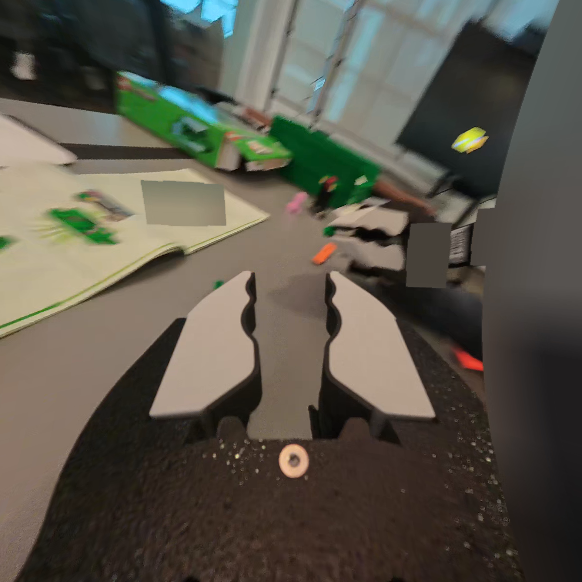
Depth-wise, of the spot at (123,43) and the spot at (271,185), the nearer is the spot at (271,185).
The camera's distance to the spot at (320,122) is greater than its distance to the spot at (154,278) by 358.2 centimeters.
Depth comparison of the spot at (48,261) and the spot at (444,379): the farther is the spot at (48,261).
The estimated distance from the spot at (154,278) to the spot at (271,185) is 44.9 centimeters.
